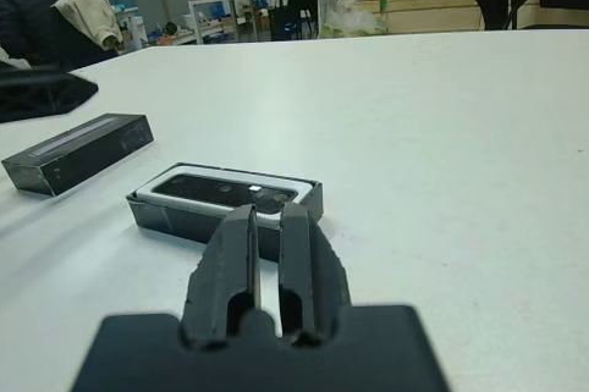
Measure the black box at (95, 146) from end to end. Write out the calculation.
Physical span ≈ 12.4 cm
Edges: (15, 184), (147, 123)
Span in the image = √((147 − 15)² + (184 − 123)²) = 145 px
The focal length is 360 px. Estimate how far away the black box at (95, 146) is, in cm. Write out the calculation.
Depth = focal length × physical span ÷ span in the image = 360 × 12.4 ÷ 145 = 30.8 cm
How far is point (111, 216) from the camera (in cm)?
24.6
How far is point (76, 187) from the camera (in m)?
0.293
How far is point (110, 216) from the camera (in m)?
0.247
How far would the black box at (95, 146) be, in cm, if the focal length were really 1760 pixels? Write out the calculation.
Depth = focal length × physical span ÷ span in the image = 1760 × 12.4 ÷ 145 = 150.5 cm
